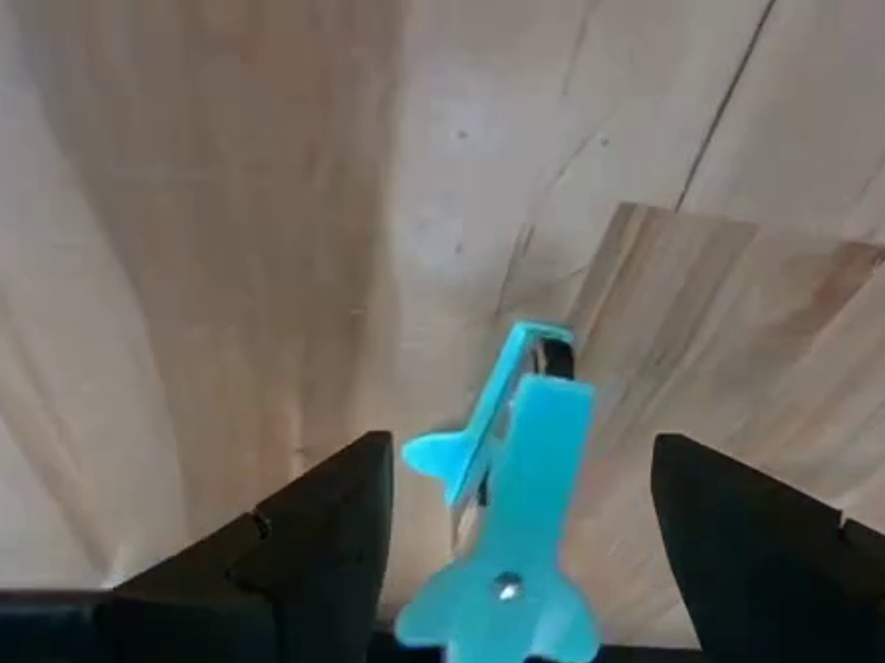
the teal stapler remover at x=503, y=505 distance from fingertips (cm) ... 1.1
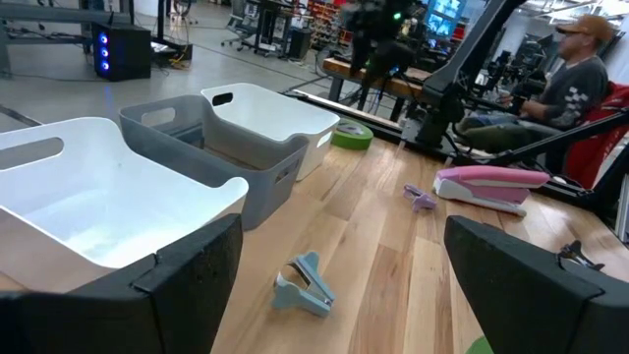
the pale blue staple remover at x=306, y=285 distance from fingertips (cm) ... 19.6
